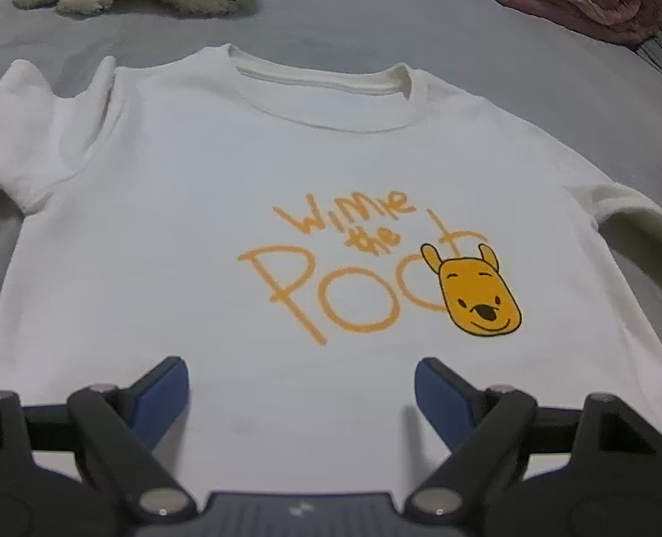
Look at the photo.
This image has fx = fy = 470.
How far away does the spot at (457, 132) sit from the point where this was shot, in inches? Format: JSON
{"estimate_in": 12.4}
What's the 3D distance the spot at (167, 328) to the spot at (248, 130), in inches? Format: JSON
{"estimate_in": 5.4}
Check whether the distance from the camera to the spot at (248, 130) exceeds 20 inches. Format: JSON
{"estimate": false}
